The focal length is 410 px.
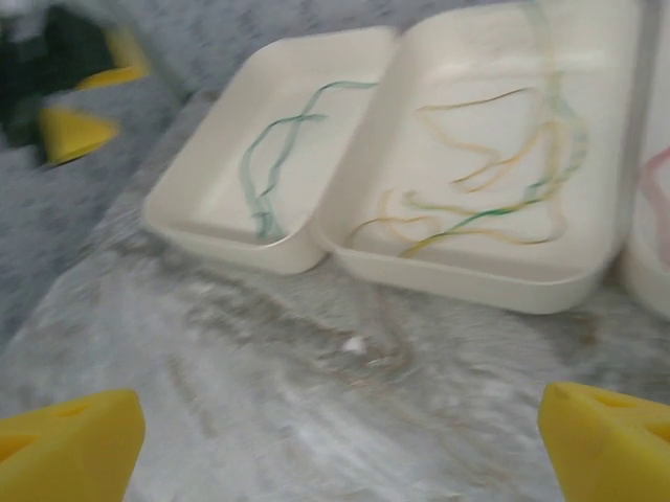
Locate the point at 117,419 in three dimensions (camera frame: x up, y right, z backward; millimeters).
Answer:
(-35, -46, -85)

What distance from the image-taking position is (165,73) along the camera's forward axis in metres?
0.813

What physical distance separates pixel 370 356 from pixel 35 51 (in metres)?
0.359

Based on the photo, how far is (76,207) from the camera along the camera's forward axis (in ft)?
2.352

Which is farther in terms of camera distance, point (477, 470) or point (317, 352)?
point (317, 352)

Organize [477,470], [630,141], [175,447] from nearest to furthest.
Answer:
[477,470] → [630,141] → [175,447]

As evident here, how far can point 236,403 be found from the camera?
40.8cm

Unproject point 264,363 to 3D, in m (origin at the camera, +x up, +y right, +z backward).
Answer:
(-0.115, -0.074, -0.421)

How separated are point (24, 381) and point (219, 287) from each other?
30.1 centimetres

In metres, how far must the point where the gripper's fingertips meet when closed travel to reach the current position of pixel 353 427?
0.286

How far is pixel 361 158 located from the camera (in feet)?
1.511

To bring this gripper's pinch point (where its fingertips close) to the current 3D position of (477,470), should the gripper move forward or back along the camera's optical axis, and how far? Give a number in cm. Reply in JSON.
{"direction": "forward", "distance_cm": 21.1}

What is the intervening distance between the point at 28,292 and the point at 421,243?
0.647 meters

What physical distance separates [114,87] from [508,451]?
83.2 cm

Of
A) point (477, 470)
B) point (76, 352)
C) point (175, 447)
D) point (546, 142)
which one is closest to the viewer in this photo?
point (477, 470)

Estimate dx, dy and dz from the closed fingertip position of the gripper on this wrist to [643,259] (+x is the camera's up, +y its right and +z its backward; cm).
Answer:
(3.0, 20.5, -17.9)

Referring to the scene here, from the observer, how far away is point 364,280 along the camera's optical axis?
431 millimetres

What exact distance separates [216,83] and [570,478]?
34.05 inches

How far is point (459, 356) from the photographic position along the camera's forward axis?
0.354 metres

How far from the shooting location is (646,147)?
38.8 cm

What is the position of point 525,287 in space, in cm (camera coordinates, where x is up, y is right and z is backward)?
(-2.6, 13.7, -29.5)

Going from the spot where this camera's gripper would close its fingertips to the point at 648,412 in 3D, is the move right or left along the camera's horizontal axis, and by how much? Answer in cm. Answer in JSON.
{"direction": "right", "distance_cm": 5.6}

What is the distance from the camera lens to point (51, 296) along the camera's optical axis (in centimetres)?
61.9

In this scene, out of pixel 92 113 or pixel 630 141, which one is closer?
pixel 630 141

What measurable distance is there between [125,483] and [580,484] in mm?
96

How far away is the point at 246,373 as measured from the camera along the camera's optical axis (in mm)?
421

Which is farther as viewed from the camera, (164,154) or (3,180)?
(164,154)
